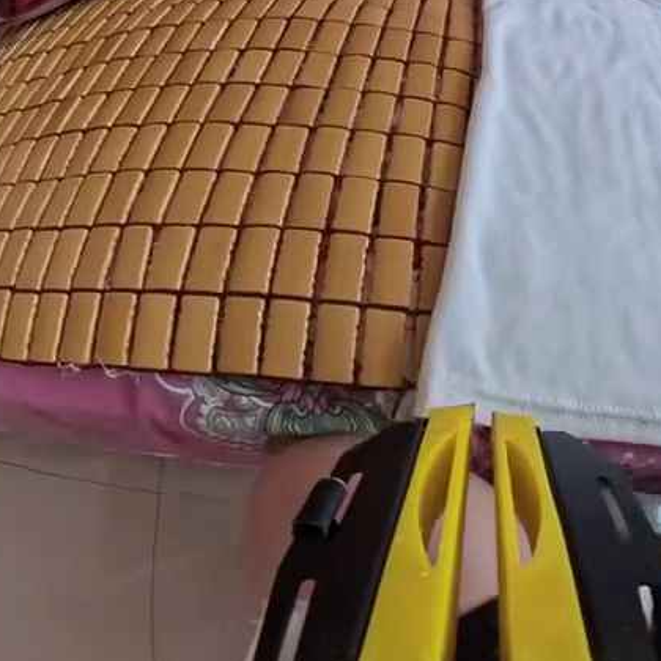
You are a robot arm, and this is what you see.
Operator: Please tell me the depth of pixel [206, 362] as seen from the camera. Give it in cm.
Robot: The camera is 26.6 cm from pixel [206, 362].
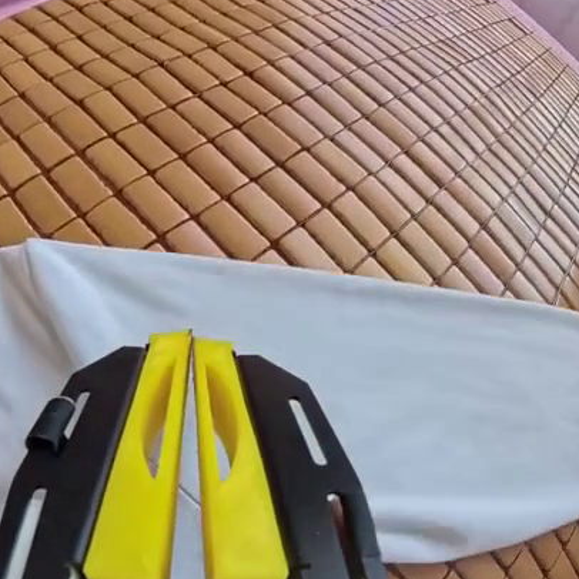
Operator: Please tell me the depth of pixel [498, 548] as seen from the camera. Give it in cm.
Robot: The camera is 24.6 cm from pixel [498, 548].
